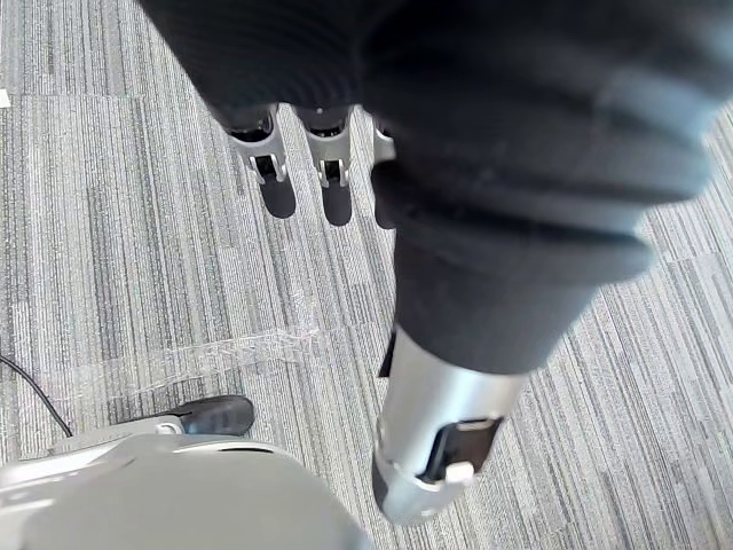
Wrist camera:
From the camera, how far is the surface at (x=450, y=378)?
about 6.9 cm
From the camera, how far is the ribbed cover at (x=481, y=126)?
about 4.1 cm
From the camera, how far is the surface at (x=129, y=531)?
about 10.7 cm
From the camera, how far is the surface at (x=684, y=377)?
about 94.2 cm
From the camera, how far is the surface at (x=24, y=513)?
about 10.0 cm
